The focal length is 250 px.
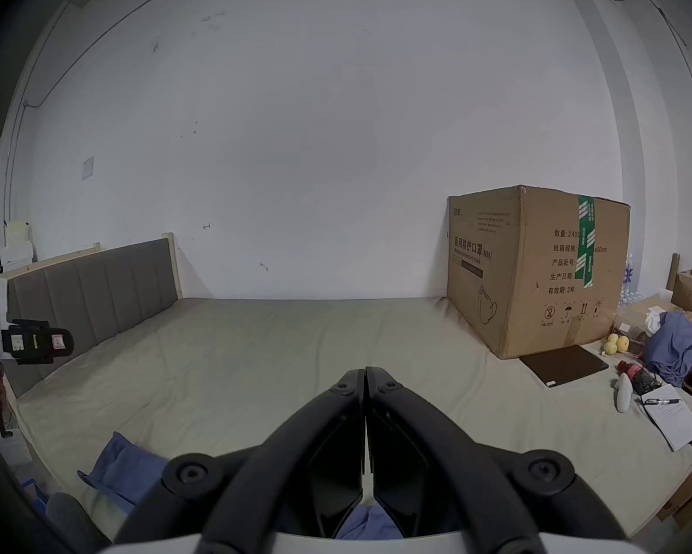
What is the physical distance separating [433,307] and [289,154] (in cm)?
96.7

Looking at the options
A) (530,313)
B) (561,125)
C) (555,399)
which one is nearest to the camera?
(555,399)

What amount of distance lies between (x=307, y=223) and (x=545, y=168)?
1301 millimetres

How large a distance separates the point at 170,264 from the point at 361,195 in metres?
1.112

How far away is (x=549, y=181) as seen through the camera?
38.14 inches

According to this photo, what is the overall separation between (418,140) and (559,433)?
46.71 inches

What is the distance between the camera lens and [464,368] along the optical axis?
586 millimetres

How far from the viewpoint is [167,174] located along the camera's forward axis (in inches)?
44.20

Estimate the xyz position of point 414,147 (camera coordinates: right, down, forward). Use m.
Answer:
(0.308, -0.595, 1.014)

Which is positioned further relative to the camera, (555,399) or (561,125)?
(561,125)

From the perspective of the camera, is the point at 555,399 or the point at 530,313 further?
the point at 530,313

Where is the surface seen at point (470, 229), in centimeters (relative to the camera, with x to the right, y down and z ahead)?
(46.3, -17.4, 83.5)

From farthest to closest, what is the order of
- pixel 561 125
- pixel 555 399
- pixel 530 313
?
pixel 561 125, pixel 530 313, pixel 555 399

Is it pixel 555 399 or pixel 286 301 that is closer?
pixel 555 399

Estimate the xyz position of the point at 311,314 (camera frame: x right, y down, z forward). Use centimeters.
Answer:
(-14.6, 15.5, 102.5)

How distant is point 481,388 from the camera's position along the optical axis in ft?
1.645

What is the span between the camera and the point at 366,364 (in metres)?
0.656

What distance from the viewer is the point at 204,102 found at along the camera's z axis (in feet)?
3.310

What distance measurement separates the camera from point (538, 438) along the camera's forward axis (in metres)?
0.311

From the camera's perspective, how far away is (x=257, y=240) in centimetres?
118.5

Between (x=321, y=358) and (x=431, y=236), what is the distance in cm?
76.3

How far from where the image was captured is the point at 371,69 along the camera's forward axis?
922 millimetres

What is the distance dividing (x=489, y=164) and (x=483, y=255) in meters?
0.595
